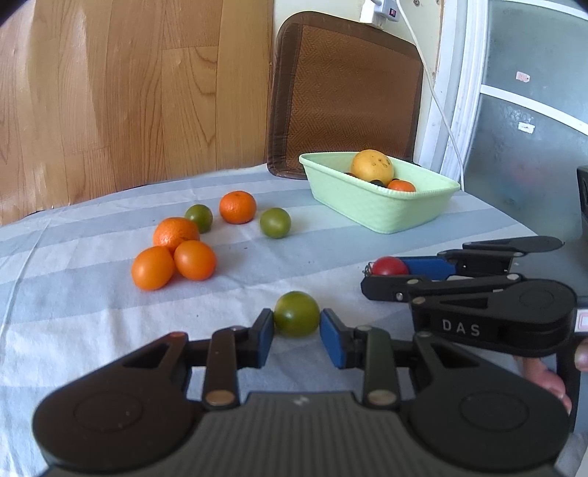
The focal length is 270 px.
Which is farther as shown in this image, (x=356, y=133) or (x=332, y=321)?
(x=356, y=133)

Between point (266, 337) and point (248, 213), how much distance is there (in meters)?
0.170

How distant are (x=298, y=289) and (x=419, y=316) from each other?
0.095 meters

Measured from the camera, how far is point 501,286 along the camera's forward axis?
11.5cm

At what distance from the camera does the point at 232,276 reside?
0.203 metres

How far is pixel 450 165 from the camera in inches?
23.40

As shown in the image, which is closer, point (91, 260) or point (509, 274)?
point (509, 274)

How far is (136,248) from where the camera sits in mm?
222

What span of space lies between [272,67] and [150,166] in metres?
0.258

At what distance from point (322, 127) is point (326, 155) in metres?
0.141

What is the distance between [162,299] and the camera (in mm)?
174

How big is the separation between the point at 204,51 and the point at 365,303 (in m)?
0.418

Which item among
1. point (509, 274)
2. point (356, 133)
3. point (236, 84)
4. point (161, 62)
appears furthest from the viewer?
point (356, 133)

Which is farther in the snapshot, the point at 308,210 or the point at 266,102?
the point at 266,102

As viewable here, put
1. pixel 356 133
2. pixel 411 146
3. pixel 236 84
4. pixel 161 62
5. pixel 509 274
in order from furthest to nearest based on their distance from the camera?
pixel 411 146
pixel 356 133
pixel 236 84
pixel 161 62
pixel 509 274

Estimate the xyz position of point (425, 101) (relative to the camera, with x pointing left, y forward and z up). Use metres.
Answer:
(-0.318, 0.568, 0.385)

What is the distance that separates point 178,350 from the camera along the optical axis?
0.266ft

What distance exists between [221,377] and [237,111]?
43.8cm

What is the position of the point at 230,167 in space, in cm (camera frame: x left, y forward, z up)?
(12.4, 45.5, 15.0)

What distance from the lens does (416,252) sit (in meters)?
0.258

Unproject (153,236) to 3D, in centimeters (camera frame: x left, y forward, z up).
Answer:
(11.8, 19.9, 1.3)

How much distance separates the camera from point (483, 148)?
50.8 cm

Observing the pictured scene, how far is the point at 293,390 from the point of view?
0.430ft
